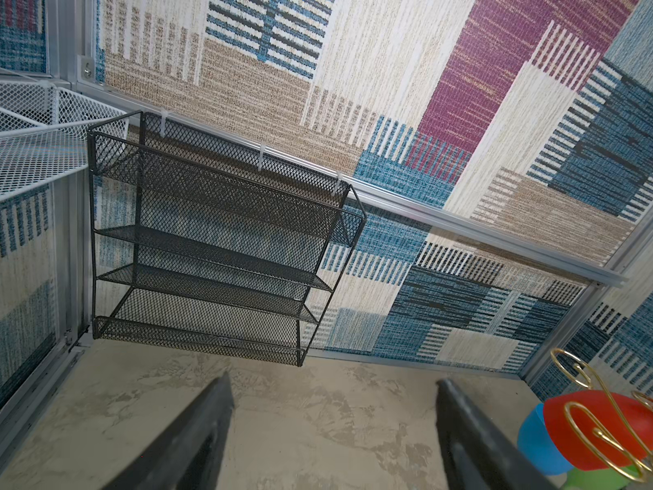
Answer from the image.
* **depth diff point column 631, row 73 - point column 259, row 71:** 0.08 m
* **depth diff point column 529, row 63 - point column 13, row 22:** 0.16 m
* **range point column 631, row 73 to point column 259, row 71:** 0.68 m
* **depth reading for point column 103, row 52:** 0.38 m
* **dist point column 13, row 22 to point column 278, row 34:** 0.29 m
* **distance from camera to point column 99, row 421:** 0.41 m
* **distance from camera to point column 278, row 34:** 0.39 m
